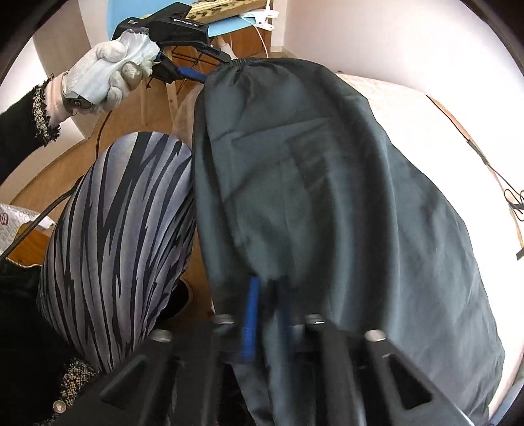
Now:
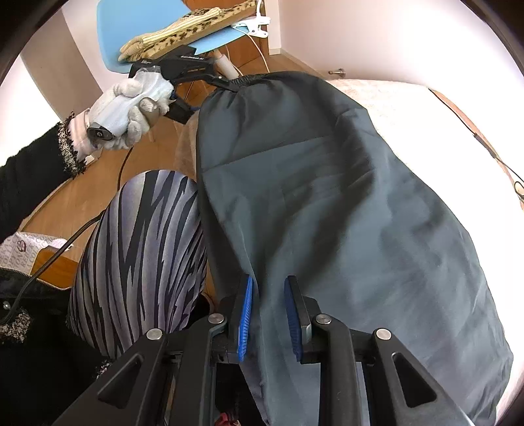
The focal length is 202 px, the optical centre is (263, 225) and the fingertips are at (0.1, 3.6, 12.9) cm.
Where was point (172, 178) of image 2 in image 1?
[166, 140]
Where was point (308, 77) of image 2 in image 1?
[310, 64]
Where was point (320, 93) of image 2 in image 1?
[323, 78]
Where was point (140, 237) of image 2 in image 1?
[124, 198]
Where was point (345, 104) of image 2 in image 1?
[348, 90]
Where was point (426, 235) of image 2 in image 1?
[423, 218]
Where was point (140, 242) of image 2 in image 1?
[124, 203]
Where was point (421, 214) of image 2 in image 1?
[417, 198]
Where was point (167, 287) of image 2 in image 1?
[148, 260]
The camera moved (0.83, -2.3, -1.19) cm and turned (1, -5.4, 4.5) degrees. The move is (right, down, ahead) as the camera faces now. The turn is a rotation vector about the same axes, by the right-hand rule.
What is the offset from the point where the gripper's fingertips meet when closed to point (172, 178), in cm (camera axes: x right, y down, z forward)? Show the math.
Same point in image 1: (166, 140)
Lens distortion: too large to triangulate
Depth by eye ~ 17.5 cm
Right of the camera ~ -8.7 cm
Down from the camera ~ -4.4 cm
Offset = (right, down, depth) - fingertips = (-8.7, -4.4, 17.5) - (0.1, 3.6, 12.9) = (-8.8, -8.0, 4.6) cm
Between the fingers? no
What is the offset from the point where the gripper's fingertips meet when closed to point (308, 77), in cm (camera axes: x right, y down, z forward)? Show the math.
Same point in image 1: (310, 64)
Lens distortion: too large to triangulate
Depth by eye ~ 22.3 cm
Right of the camera ~ 6.2 cm
Down from the camera ~ -20.8 cm
Offset = (right, down, depth) - fingertips = (6.2, -20.8, 22.3) - (0.1, 3.6, 12.9) = (6.1, -24.4, 9.4) cm
Between the fingers? no
